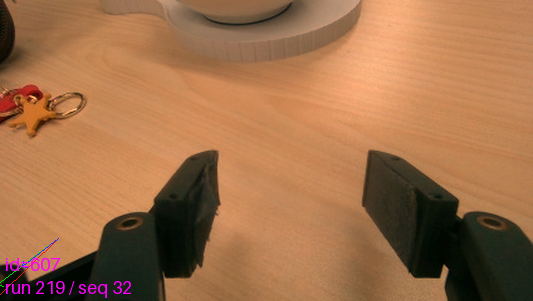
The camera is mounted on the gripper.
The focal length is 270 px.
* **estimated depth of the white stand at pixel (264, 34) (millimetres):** 186
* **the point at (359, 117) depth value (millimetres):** 149
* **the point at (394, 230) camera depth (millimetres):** 77
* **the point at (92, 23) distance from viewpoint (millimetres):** 260
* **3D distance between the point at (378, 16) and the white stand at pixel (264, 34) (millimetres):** 97
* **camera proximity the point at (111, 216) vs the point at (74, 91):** point at (111, 216)
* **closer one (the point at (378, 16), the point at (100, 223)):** point at (100, 223)
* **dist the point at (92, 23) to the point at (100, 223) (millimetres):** 228
